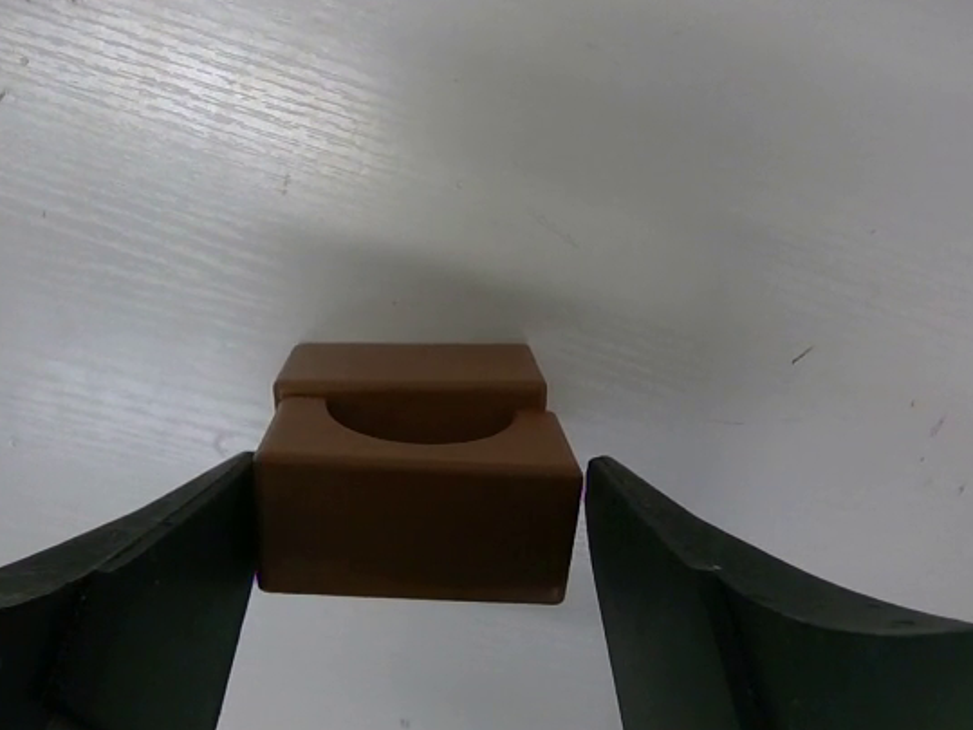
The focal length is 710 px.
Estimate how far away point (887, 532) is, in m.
0.204
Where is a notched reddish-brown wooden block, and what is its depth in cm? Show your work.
Pixel: (417, 470)
Edges: (257, 471), (580, 474)
Size in pixels = sqrt((580 - 257)^2 + (474 - 471)^2) = 323 px
Actual size ≈ 5.8 cm
Depth = focal length * actual size / size in pixels = 710 * 5.8 / 323 = 12.7 cm
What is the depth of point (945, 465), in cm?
19.8
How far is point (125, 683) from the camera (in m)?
0.087
